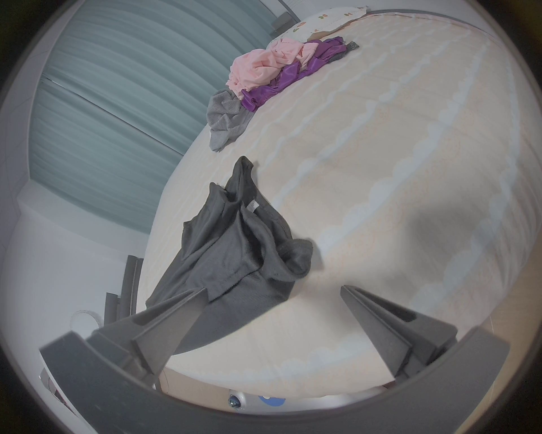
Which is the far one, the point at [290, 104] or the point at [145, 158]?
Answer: the point at [145, 158]
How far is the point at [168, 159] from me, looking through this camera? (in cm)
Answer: about 138.1 centimeters
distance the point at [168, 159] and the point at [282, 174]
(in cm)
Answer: about 177.5 centimeters
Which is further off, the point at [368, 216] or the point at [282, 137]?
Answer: the point at [282, 137]
